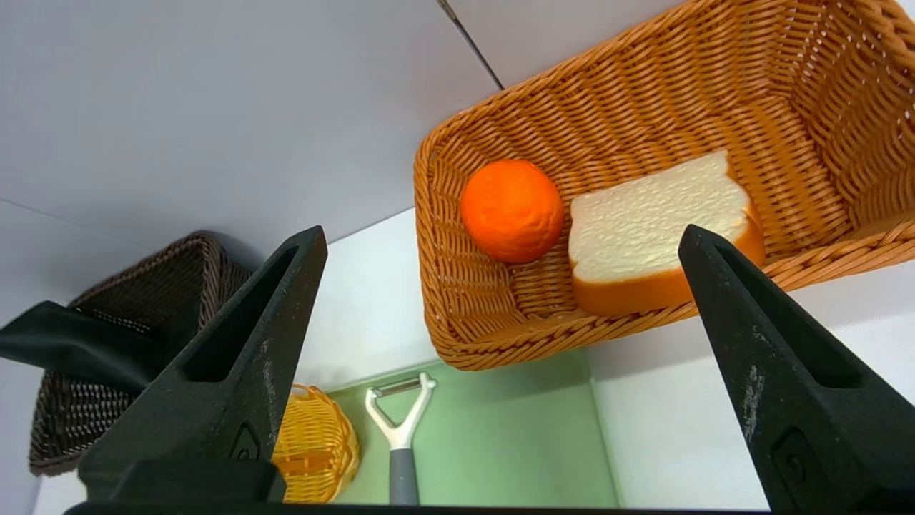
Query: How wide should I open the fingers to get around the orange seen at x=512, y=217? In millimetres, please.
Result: 68 mm or so.
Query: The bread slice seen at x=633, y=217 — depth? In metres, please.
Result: Looks like 0.285 m.
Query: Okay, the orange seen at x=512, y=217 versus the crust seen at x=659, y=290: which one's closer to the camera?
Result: The crust, by the look of it.
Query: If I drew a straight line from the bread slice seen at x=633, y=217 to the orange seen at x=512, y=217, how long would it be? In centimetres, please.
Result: About 7.8 cm, straight-line.
